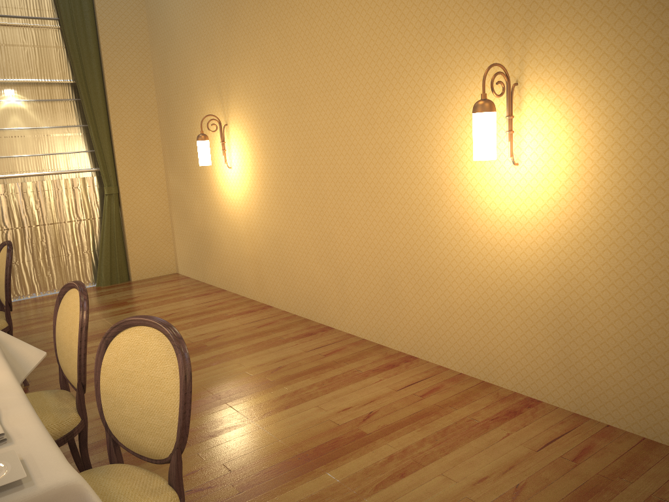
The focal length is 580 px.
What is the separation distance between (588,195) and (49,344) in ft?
13.6

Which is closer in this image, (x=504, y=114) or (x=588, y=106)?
(x=588, y=106)

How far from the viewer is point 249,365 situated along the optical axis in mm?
3956

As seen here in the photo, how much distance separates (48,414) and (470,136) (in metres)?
2.48

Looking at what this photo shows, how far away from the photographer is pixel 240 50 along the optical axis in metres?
5.10

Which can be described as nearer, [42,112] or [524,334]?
[524,334]

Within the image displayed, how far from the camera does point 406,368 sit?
3734 mm

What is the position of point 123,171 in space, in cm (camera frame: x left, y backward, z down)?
(243, -666, -91)

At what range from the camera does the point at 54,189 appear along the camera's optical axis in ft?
21.1

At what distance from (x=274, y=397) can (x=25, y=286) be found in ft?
13.8

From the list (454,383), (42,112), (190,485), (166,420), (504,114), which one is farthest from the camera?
(42,112)

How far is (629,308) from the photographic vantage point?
2.69 m

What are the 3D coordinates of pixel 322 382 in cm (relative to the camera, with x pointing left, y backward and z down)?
(8, -360, 82)

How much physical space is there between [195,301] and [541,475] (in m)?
4.00

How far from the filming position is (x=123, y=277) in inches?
269

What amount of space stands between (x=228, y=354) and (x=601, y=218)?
2.66m

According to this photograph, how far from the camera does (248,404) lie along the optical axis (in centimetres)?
336

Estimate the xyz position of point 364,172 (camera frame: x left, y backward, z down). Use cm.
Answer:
(-21, -403, -55)

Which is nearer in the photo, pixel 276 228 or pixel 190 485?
pixel 190 485

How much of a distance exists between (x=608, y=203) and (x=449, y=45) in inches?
50.0

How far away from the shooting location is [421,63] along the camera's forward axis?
3.45 meters

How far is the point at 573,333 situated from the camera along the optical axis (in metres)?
2.94

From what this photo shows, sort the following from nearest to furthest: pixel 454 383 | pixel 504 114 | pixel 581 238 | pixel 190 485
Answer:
pixel 190 485
pixel 581 238
pixel 504 114
pixel 454 383
